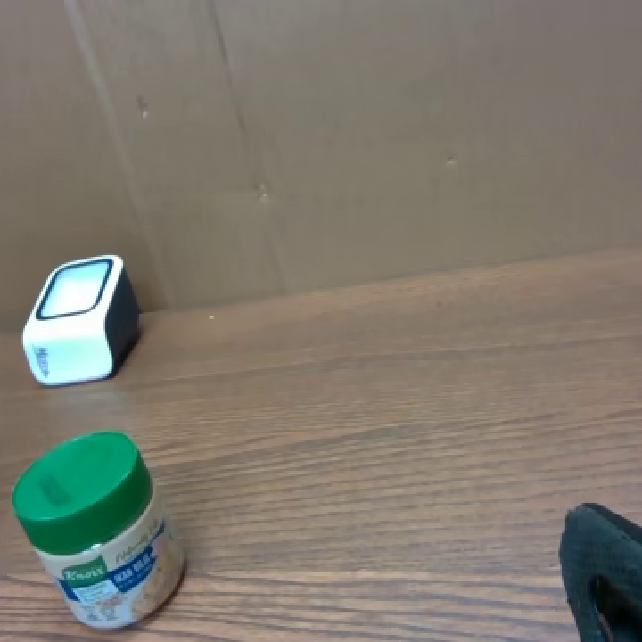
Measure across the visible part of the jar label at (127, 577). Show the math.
Physical span ≈ 6.0 cm
Endpoints: (73, 610), (179, 546)
Span in the image = sqrt((179 - 73)^2 + (610 - 546)^2) = 124 px
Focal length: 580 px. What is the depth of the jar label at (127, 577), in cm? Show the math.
Depth = focal length * physical span / span in the image = 580 * 6.0 / 124 = 28.1 cm
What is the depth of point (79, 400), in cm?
54.3
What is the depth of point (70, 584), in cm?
28.6
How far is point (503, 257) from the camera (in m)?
0.60
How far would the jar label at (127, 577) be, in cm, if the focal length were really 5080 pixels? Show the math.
Depth = focal length * physical span / span in the image = 5080 * 6.0 / 124 = 245.8 cm
